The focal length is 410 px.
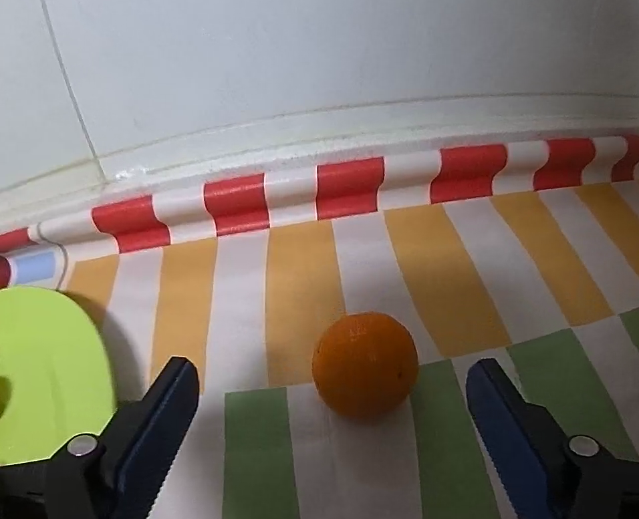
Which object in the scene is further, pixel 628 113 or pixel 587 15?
pixel 628 113

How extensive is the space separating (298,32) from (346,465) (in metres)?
0.207

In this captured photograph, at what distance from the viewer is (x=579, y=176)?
0.244m

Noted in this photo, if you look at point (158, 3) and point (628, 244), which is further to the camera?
point (628, 244)

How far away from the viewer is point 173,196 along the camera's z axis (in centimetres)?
22.5

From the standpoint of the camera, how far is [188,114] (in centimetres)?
22.0

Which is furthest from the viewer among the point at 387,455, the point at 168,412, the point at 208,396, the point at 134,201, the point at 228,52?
the point at 134,201

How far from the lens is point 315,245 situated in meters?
0.235

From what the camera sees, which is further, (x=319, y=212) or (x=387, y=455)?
(x=319, y=212)

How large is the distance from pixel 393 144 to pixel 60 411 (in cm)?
22.8

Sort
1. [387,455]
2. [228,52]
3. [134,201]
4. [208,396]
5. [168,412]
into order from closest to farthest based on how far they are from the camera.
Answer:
1. [168,412]
2. [387,455]
3. [208,396]
4. [228,52]
5. [134,201]

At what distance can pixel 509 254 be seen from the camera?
0.211 metres

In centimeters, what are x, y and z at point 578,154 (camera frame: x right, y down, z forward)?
(17.0, -6.9, 22.6)

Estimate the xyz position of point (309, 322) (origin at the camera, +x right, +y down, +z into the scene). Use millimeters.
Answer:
(-5, 30, 195)

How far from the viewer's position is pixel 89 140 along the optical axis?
0.220 meters

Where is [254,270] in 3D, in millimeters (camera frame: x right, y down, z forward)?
(-36, 6, 225)

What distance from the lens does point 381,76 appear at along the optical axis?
217 mm

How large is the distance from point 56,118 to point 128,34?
7.3 centimetres

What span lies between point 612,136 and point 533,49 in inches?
3.44

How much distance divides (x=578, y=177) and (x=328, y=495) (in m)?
0.257

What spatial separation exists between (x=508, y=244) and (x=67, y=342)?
24.6 centimetres

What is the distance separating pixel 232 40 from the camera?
7.65 inches

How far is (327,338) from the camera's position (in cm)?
14.7
